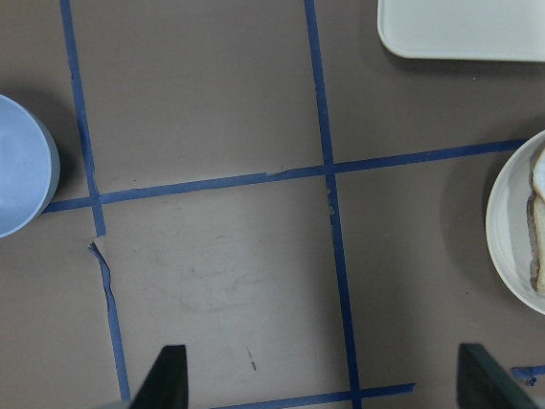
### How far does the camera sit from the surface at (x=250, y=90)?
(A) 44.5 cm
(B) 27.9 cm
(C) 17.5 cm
(A)

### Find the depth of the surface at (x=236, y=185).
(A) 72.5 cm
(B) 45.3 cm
(B)

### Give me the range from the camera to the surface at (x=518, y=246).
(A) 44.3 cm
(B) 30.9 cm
(A)

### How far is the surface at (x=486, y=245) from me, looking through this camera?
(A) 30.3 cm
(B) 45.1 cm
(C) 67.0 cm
(B)

